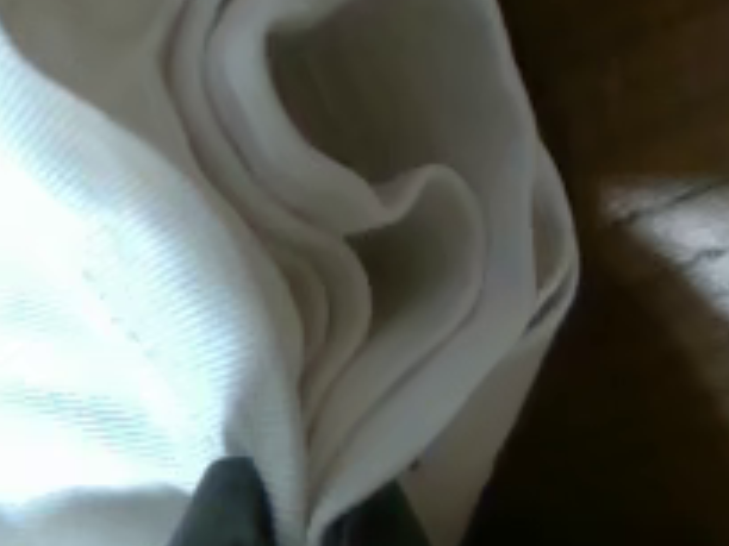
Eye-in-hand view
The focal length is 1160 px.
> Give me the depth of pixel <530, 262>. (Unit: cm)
10.2
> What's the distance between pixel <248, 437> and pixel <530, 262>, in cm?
2.9
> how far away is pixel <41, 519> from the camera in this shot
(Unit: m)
0.130
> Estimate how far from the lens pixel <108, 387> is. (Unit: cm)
11.5
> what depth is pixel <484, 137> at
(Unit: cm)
10.0
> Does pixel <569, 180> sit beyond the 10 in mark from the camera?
No
